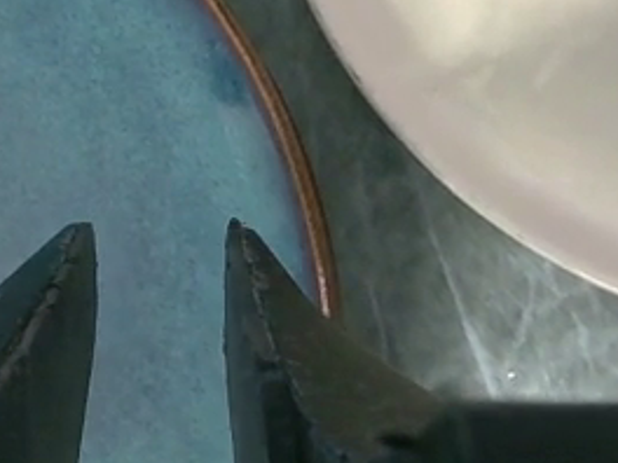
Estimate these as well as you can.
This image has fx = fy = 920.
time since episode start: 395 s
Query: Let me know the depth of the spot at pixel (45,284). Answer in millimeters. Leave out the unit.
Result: 112
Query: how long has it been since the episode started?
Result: 395 seconds
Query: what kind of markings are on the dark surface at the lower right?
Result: it has pale, vein-like streaks, a bit like marble.
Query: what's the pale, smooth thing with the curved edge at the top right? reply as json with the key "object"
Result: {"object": "plate or shallow dish"}
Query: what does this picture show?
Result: a close-up from a gripper camera, with two dark pointed fingers over a blue round item with a brown rim, next to a pale curved dish on a dark veined surface.
